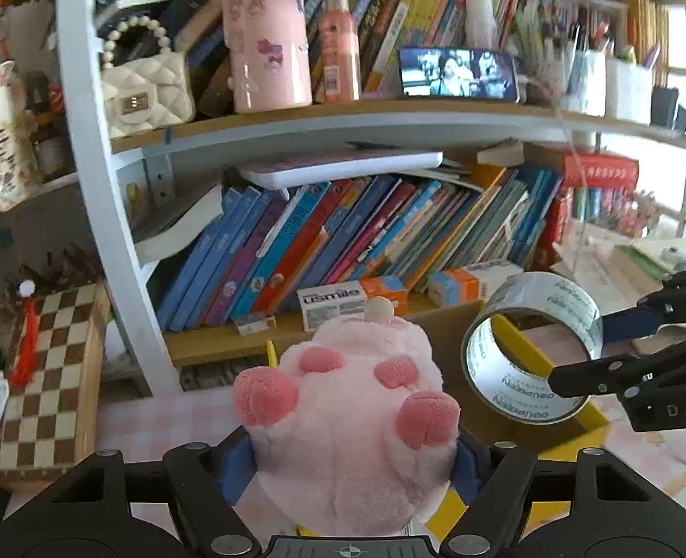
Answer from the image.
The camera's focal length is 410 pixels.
The point at 425,145 has a depth from the camera of 67.1 cm.
Measured from the camera, the point at 440,0 is 44.8 cm away.
The z-distance from the camera to the point at 40,131 is 40.7 cm.
In camera coordinates, the point at 605,126 has a depth of 48.2 cm.
Given the point at 267,248 and the point at 410,85, the farther one from the lens is the point at 267,248.
